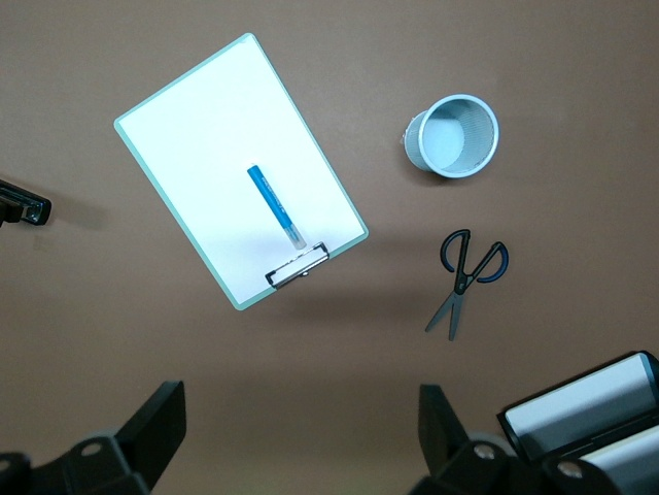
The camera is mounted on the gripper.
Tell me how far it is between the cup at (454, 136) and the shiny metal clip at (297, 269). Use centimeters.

Close to 27.9 centimeters.

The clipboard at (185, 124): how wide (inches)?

8.8 inches wide.

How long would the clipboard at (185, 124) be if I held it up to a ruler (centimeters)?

Looks like 31.3 centimeters.

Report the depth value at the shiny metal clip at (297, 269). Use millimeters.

It's roughly 563 millimeters from the lens.

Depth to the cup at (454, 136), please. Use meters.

Somewhere near 0.528 meters.

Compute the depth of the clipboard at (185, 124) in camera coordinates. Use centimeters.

The depth is 53.0 centimeters.

